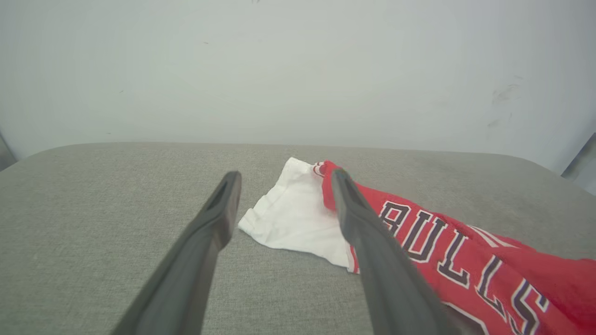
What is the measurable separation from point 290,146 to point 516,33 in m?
0.690

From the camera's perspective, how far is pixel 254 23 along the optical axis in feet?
1.626

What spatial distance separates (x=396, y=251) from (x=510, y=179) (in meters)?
0.523

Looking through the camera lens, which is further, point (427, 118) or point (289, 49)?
point (427, 118)

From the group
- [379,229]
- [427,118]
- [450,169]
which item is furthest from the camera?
[427,118]

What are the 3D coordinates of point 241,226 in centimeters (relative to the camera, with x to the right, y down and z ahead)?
(-5.9, 7.2, 24.7)

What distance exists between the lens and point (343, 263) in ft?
0.738

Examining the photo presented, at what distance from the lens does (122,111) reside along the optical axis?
21.82 inches

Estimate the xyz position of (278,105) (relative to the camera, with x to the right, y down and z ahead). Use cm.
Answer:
(-4.5, -14.3, 59.3)

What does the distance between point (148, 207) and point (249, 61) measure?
39.7 centimetres

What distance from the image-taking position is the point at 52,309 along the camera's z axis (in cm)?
16.7

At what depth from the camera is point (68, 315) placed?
0.166 m

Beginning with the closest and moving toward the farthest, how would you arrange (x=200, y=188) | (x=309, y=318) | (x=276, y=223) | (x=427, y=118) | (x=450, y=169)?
(x=309, y=318), (x=276, y=223), (x=200, y=188), (x=450, y=169), (x=427, y=118)

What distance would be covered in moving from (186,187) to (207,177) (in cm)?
3.2

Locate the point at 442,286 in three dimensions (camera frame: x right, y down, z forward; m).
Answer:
(0.129, 0.111, 0.194)

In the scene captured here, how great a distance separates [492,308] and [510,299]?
2.5cm

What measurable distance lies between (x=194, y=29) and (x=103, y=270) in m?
0.483

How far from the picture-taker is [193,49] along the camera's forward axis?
50.6 cm

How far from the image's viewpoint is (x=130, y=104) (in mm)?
549

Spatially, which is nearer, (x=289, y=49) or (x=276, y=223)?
(x=276, y=223)

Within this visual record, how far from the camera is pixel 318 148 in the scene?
46.2 cm

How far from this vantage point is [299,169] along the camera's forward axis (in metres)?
0.333

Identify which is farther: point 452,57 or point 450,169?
point 452,57
